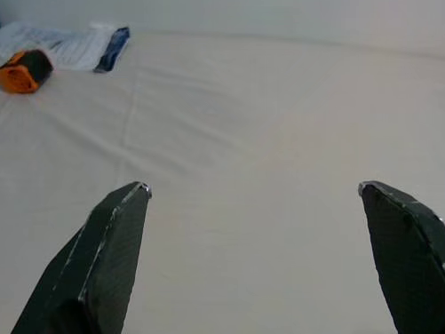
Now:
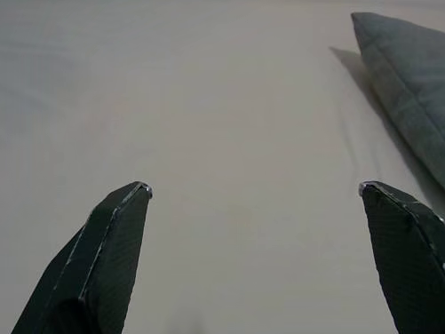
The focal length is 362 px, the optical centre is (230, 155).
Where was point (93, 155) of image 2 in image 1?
[283, 194]
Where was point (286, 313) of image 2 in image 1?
out of view
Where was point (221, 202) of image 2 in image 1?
hidden
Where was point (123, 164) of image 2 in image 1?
[316, 207]
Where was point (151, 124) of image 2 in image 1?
[326, 168]
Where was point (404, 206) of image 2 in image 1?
on the gripper
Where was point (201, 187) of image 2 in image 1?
hidden
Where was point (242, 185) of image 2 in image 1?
hidden
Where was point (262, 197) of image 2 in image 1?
out of view
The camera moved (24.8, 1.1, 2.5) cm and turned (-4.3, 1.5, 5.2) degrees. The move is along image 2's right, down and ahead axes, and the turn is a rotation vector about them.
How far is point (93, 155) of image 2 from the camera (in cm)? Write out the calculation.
Same point in image 1: (283, 194)
Lens distortion: small
Corrected for the turn = (283, 194) rotated by (4.3, -1.5, -5.2) degrees = (275, 162)
Shift in x = 275 − 93 = 182 px
Pixels from centre = 275 − 230 = 45 px
Depth = (focal length × move right − pixels from centre × move ahead) ÷ shift = (362 × 24.8 − 45 × 2.5) ÷ 182 = (8977.6 − 112.5) ÷ 182 = 8865.1 ÷ 182 = 48.7 cm
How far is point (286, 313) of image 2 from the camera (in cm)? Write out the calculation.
Same point in image 1: out of view, so can't triangulate
Depth by eye ≈ 34.8 cm
